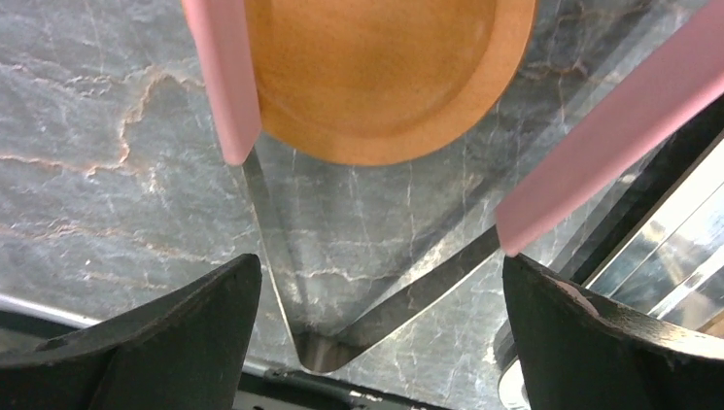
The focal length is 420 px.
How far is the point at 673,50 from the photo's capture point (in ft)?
0.29

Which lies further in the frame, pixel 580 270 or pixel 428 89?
pixel 580 270

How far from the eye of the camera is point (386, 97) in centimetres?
11.9

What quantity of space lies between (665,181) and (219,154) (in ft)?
0.48

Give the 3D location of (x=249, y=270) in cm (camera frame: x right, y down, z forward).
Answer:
(-3.7, 2.1, 13.9)

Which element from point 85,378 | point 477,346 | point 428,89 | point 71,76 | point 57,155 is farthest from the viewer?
point 477,346

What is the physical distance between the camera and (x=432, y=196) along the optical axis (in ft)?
0.47

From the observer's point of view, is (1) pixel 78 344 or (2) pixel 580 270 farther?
(2) pixel 580 270

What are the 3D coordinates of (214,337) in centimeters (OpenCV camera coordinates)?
(-3.8, 3.5, 11.1)

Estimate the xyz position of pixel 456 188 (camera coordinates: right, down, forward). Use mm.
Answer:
(32, -5, 140)

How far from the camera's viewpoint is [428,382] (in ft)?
0.70

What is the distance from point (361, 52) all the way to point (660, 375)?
0.10 m

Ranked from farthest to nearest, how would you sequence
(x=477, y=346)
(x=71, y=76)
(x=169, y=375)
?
(x=477, y=346) > (x=71, y=76) > (x=169, y=375)

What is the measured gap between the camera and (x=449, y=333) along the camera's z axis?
0.614 feet

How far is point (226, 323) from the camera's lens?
0.392 ft

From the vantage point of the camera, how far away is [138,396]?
78mm

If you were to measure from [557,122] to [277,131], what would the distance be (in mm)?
84

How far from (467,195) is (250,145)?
0.236ft

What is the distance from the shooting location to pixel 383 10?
105mm

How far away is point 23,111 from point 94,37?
4.4 centimetres

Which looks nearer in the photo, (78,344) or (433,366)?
(78,344)

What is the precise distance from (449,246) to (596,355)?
78 millimetres

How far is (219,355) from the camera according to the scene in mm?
114
